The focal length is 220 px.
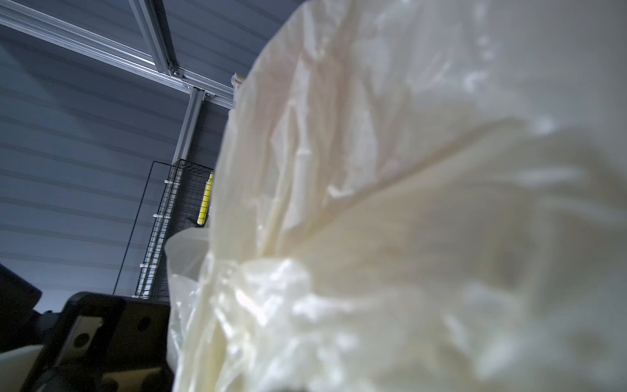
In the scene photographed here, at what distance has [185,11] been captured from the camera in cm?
41.9

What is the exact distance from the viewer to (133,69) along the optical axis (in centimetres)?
57.1

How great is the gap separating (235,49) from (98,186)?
0.478m

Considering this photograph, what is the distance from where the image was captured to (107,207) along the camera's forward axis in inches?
21.57

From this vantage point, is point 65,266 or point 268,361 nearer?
point 268,361

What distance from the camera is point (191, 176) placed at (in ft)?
2.045

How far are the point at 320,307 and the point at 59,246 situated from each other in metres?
0.757

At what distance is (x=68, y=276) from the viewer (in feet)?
1.686

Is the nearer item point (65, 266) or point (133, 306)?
point (133, 306)

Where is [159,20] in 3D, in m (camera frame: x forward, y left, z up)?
(0.446, 0.329, 0.350)

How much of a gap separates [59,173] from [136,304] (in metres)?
0.659

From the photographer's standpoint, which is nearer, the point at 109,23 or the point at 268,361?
the point at 268,361

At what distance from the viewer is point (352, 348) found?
0.078m

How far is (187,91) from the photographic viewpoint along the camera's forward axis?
63.0cm

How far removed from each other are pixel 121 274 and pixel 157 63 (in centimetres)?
52.2

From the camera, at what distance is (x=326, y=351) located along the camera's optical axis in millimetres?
70

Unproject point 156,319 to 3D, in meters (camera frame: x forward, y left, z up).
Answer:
(0.133, 0.097, -0.071)

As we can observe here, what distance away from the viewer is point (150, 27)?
0.436 metres

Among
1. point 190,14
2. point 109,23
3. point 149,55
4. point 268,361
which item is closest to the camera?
point 268,361

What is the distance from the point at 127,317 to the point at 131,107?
0.667 m

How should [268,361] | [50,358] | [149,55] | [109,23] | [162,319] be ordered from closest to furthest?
[268,361] < [50,358] < [162,319] < [109,23] < [149,55]

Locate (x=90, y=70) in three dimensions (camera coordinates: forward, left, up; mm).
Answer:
(541, 585, 307)

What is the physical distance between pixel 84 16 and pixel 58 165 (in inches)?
13.09
